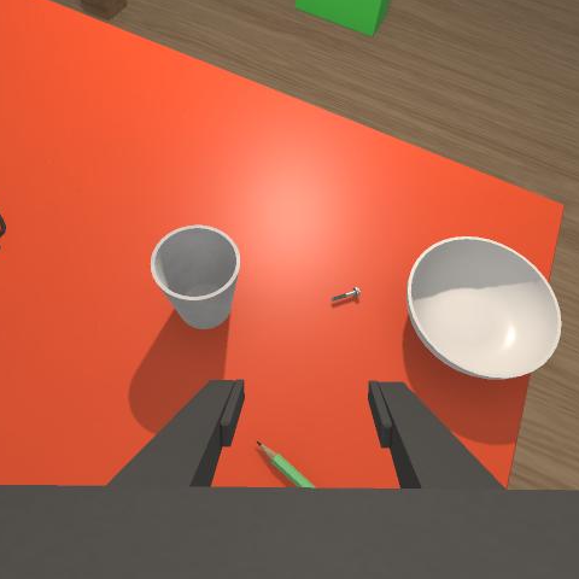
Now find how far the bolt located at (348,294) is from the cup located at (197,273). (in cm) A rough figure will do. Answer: 14 centimetres
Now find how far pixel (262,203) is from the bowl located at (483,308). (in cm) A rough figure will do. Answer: 25 centimetres
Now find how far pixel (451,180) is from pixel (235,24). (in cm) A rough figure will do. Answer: 153 centimetres
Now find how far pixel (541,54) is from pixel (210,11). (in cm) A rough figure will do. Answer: 131 centimetres
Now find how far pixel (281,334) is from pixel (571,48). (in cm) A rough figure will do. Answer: 209 centimetres
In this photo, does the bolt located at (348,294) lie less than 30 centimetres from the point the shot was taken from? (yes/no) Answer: no
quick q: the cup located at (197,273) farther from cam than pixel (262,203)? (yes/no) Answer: no
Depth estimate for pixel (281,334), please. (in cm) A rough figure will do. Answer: 41 centimetres
